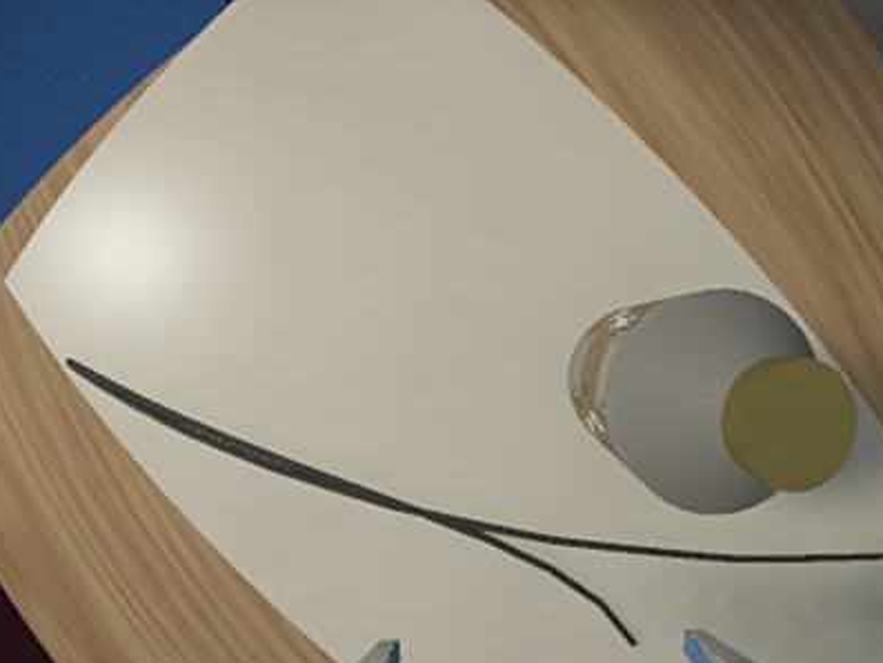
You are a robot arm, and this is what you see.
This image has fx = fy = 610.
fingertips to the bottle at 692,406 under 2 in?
no
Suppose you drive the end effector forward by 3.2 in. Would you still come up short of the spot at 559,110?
yes
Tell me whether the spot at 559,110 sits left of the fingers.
no
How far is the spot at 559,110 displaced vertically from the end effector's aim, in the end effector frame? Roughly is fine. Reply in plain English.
8 in up in the wrist view.
